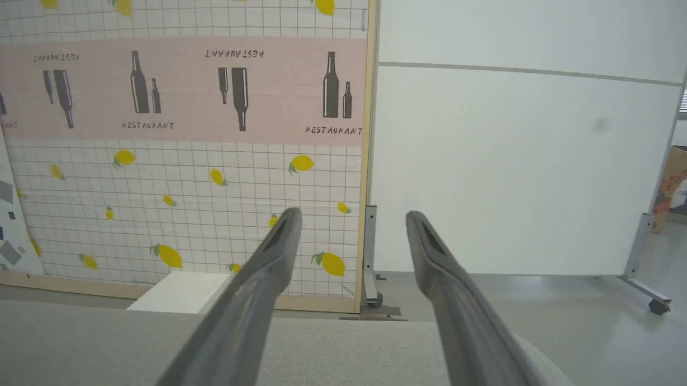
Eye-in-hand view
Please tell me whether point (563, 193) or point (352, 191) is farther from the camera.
point (563, 193)
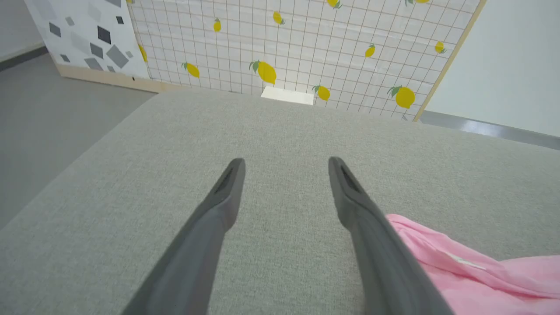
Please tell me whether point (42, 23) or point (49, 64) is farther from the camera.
point (49, 64)
